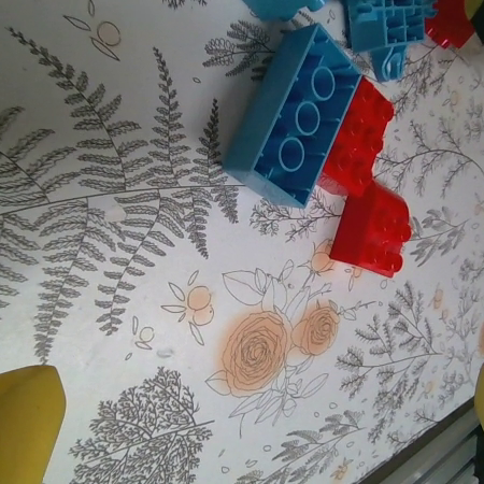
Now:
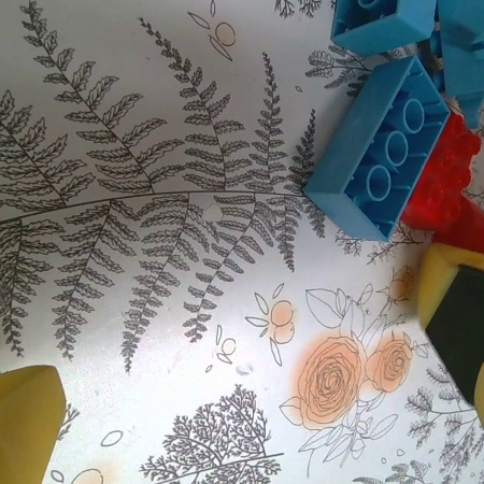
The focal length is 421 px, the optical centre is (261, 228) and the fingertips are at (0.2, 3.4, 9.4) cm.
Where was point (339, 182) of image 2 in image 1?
[249, 160]
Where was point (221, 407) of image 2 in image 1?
[145, 388]
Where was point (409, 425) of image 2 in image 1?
[340, 381]
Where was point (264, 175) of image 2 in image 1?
[166, 171]
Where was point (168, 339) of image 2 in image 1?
[83, 335]
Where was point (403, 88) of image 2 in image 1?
[309, 55]
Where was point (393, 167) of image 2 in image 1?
[305, 136]
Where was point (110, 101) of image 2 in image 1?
out of view
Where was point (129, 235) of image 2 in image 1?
[28, 245]
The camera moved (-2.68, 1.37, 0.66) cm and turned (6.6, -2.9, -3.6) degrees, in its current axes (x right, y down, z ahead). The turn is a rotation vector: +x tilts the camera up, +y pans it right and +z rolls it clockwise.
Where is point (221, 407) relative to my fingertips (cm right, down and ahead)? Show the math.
Same point in image 1: (145, 388)
Lens distortion: small
Without the rotation = (145, 388) rotated by (-6.6, 2.9, 3.6) degrees = (151, 436)
Disparity in x = 151 - 221 = -70 px
Pixels from centre = 151 - 261 = -110 px
Depth = (focal length * move right - pixels from centre * move ahead) / disparity = (421 * (-2.68) - (-110) * 0.66) / (-70) = (-1128.28 - (-72.6)) / (-70) = -1055.68 / (-70) = 15.1 cm
Right of the camera = (x - centre x) * depth / focal length = (221 - 261) * 15.1 / 421 = -1.4 cm
Down from the camera = (y - centre y) * depth / focal length = (407 - 228) * 15.1 / 421 = 6.4 cm
From the fingertips = (right, down, depth) - fingertips = (-1.4, 6.4, 15.1) - (0.2, 3.4, 9.4) = (-1.6, 3.0, 5.7) cm
Between the fingers? no
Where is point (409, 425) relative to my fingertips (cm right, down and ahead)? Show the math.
Same point in image 1: (340, 381)
Lens distortion: small
Without the rotation = (340, 381) rotated by (-6.6, 2.9, 3.6) degrees = (355, 446)
Disparity in x = 355 - 409 = -54 px
Pixels from centre = 355 - 261 = 94 px
Depth = (focal length * move right - pixels from centre * move ahead) / disparity = (421 * (-2.68) - 94 * 0.66) / (-54) = (-1128.28 - 62.04) / (-54) = -1190.32 / (-54) = 22.0 cm
Right of the camera = (x - centre x) * depth / focal length = (409 - 261) * 22.0 / 421 = 7.7 cm
Down from the camera = (y - centre y) * depth / focal length = (425 - 228) * 22.0 / 421 = 10.3 cm
From the fingertips = (right, down, depth) - fingertips = (7.7, 10.3, 22.0) - (0.2, 3.4, 9.4) = (7.5, 6.9, 12.6) cm
Between the fingers? no
